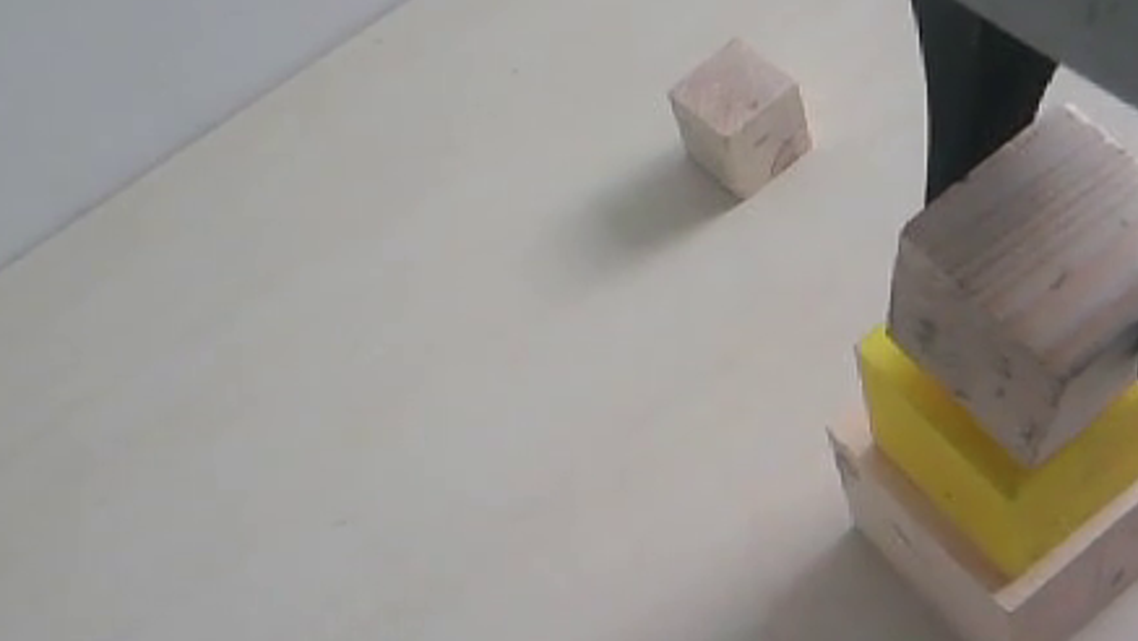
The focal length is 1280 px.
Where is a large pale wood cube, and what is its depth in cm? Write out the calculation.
Location: (1032, 280)
Opposite edges: (957, 189), (1136, 363)
Size in pixels = √((1136 - 957)² + (363 - 189)²) = 250 px
Actual size ≈ 5.6 cm
Depth = focal length · actual size / size in pixels = 1280 · 5.6 / 250 = 28.7 cm
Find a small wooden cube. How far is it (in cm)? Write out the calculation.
Location: (738, 110)
Opposite edges: (700, 65), (783, 169)
Size in pixels = √((783 - 700)² + (169 - 65)²) = 133 px
Actual size ≈ 5.4 cm
Depth = focal length · actual size / size in pixels = 1280 · 5.4 / 133 = 52.0 cm
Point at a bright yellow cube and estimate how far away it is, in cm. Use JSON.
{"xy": [1014, 509], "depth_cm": 31.7}
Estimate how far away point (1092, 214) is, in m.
0.281
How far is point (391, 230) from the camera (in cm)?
57.4
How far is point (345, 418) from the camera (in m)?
0.532
